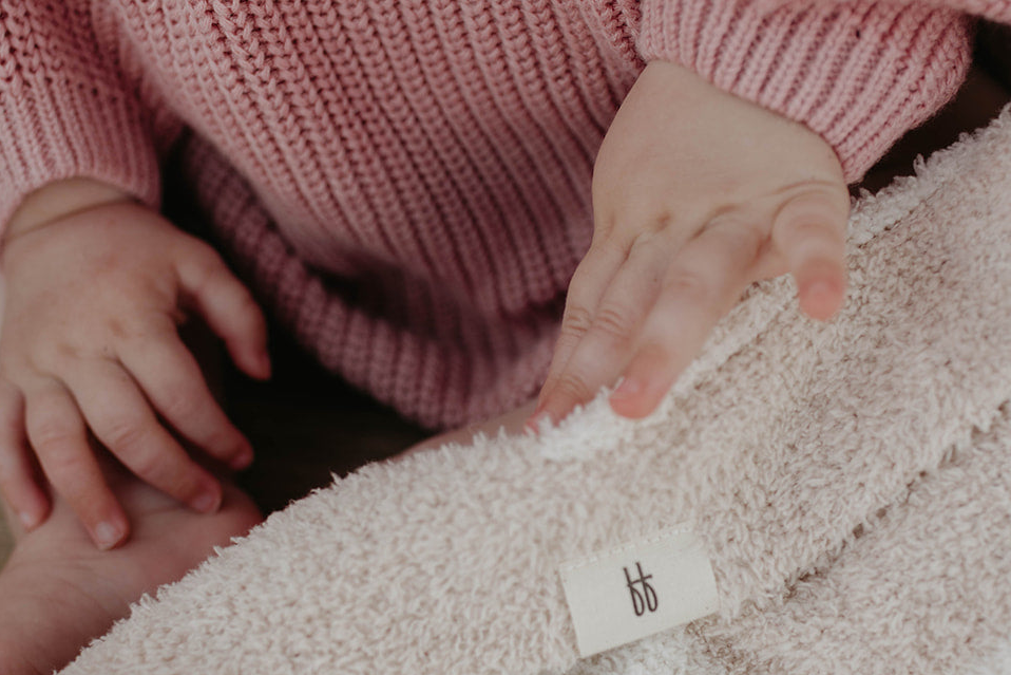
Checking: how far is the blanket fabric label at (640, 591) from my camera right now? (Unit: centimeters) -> It's about 29.7 centimeters away.
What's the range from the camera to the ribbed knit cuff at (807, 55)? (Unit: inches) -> 11.8 inches.
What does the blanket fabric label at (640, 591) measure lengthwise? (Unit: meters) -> Best guess, 0.036 meters.
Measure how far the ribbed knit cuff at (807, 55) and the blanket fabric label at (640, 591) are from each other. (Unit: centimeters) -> Around 13.6 centimeters.
